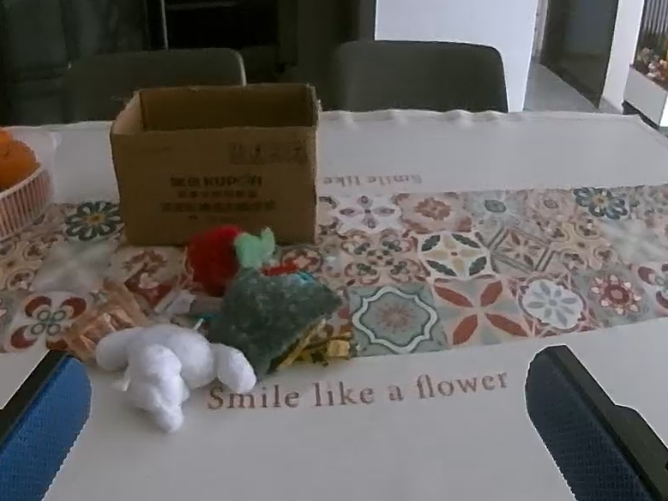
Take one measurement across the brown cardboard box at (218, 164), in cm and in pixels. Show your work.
Real size ≈ 23.1 cm
Endpoints: (114, 167), (316, 162)
Size in the image = √((316 - 114)² + (167 - 162)²) = 202 px
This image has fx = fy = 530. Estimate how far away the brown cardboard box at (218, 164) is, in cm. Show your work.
Depth = focal length · real size / size in the image = 530 · 23.1 / 202 = 60.6 cm
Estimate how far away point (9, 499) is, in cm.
7.1
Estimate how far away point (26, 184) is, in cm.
62.8
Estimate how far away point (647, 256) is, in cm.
59.8
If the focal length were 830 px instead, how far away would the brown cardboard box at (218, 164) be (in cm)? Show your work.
Depth = focal length · real size / size in the image = 830 · 23.1 / 202 = 94.9 cm
